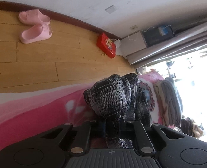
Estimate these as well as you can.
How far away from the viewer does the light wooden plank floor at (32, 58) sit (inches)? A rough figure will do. 22 in
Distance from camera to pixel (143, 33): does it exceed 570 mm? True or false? true
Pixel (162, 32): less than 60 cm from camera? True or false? false
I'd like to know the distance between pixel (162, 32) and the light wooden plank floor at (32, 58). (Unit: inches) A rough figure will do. 52 in
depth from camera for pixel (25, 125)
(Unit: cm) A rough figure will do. 11 cm
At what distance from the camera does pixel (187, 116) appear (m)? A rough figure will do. 1.80 m
